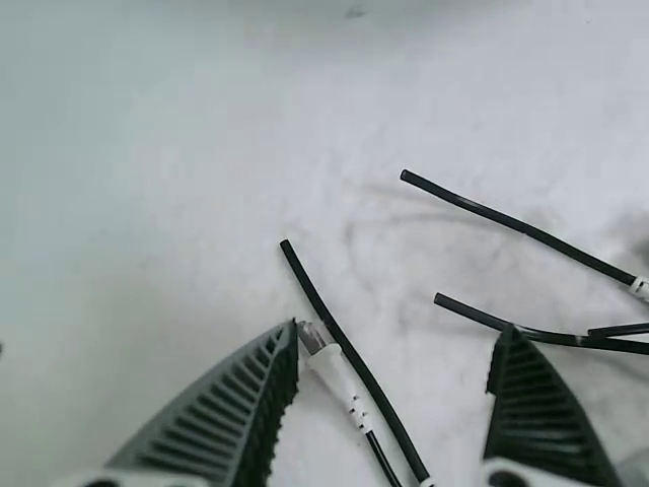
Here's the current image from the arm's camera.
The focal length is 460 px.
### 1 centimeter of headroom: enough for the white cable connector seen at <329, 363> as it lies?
Nope.

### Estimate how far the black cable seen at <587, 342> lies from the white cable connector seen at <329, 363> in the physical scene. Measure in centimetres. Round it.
Looks like 11 centimeters.

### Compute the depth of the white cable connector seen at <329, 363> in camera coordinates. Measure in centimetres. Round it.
Looks like 19 centimeters.

